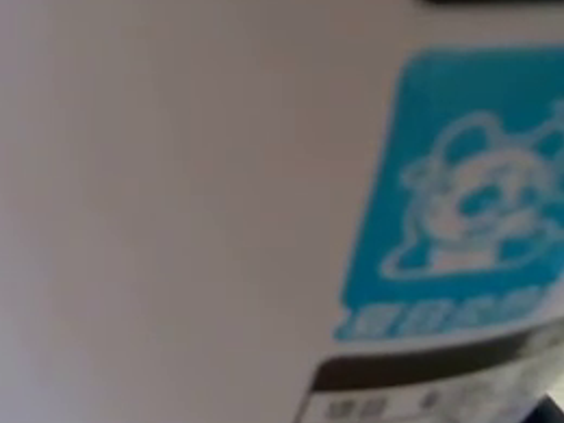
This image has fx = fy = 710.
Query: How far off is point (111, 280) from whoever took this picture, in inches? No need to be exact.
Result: 2 in from the camera.
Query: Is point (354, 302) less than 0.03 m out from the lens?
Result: No
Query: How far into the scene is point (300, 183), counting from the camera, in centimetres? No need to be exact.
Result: Close to 4 cm.
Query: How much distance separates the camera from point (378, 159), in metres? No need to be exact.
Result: Point (378, 159) sits about 0.04 m away.
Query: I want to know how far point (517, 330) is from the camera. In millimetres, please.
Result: It's about 57 mm away.
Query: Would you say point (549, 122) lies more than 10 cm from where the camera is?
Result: No
